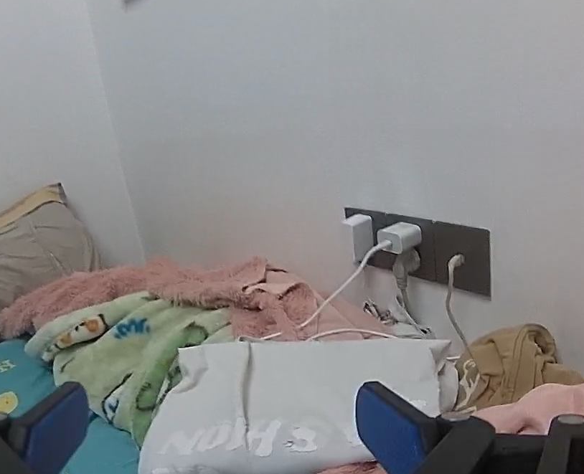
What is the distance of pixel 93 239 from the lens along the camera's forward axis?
141.5 centimetres

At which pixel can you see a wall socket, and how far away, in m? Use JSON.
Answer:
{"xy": [422, 248], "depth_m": 0.712}

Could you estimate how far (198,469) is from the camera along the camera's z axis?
417 mm

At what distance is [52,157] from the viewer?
1.34 m

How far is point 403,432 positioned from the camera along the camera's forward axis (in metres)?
0.11

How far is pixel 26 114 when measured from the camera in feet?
4.22

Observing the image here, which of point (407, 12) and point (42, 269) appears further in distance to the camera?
point (42, 269)

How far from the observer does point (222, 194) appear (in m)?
1.08

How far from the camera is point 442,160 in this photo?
652mm

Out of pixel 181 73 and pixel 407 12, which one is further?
pixel 181 73

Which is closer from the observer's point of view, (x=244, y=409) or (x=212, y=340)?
(x=244, y=409)

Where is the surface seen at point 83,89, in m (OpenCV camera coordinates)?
(-0.565, -0.418, 1.362)

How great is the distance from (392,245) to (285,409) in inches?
13.04

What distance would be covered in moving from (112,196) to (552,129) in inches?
47.36

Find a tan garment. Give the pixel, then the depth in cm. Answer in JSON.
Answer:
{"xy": [514, 363], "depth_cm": 48.4}

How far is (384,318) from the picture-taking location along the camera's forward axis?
2.522 ft

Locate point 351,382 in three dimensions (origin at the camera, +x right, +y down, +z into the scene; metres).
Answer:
(0.055, 0.131, 0.471)

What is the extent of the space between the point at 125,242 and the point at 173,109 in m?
0.49

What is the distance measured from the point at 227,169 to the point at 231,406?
0.65 metres
